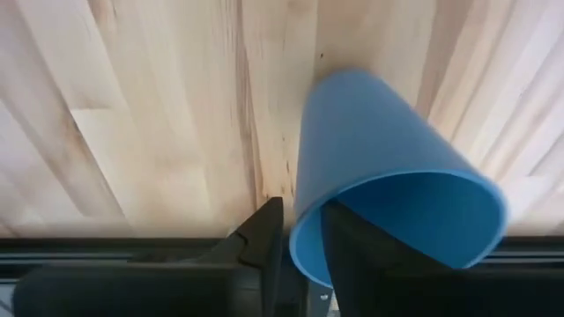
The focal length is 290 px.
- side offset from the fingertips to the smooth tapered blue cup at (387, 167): right by 1.0in
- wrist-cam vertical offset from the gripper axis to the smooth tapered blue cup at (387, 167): up by 0.8in
